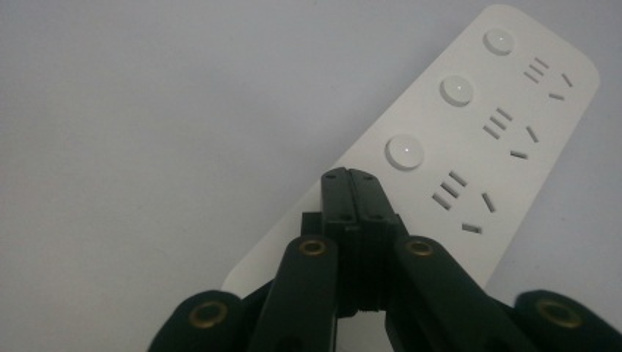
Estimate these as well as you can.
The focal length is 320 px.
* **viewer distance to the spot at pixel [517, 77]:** 155 millimetres
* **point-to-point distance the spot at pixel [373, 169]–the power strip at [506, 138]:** 65 millimetres
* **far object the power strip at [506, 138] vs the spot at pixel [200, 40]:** the spot at pixel [200, 40]
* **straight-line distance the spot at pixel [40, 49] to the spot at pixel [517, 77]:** 233 millimetres
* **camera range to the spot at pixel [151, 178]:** 138 millimetres
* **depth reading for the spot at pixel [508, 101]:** 149 millimetres
